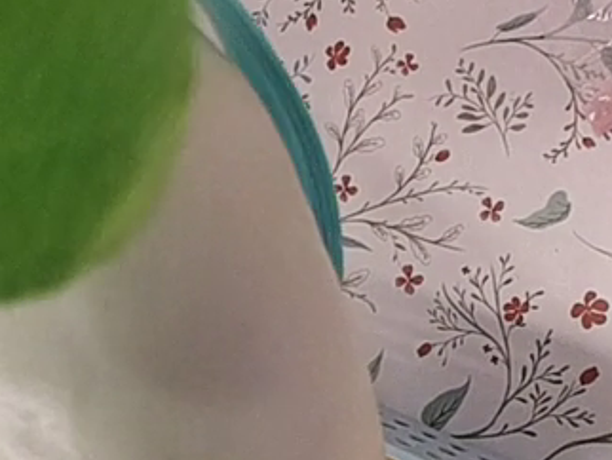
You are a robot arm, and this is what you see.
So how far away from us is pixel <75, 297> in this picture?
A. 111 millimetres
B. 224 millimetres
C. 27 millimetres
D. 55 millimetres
D
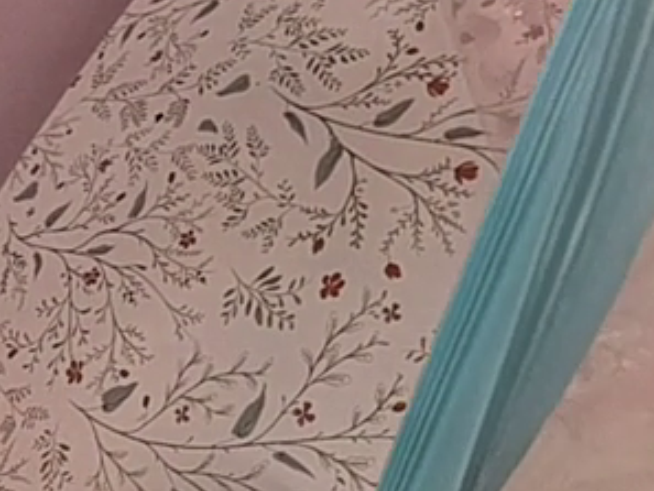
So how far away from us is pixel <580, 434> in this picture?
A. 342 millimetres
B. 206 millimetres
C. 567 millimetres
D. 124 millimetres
A
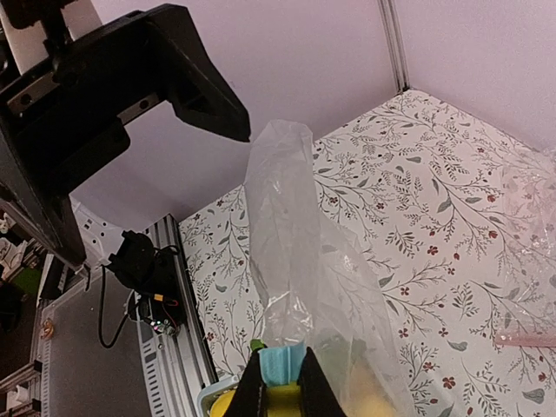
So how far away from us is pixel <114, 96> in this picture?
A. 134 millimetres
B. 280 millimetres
A
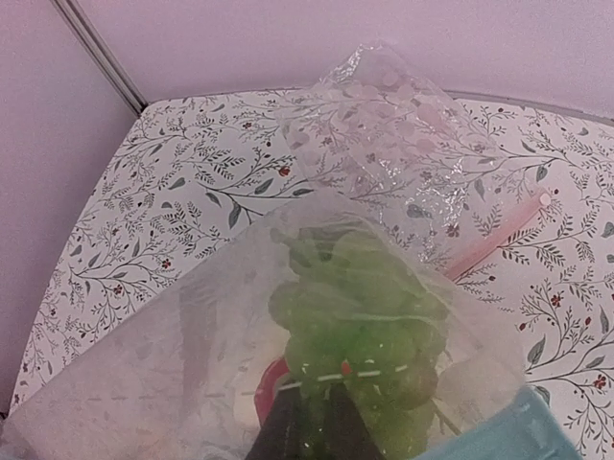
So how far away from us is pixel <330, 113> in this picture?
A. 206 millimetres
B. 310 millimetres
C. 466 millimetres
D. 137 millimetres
C
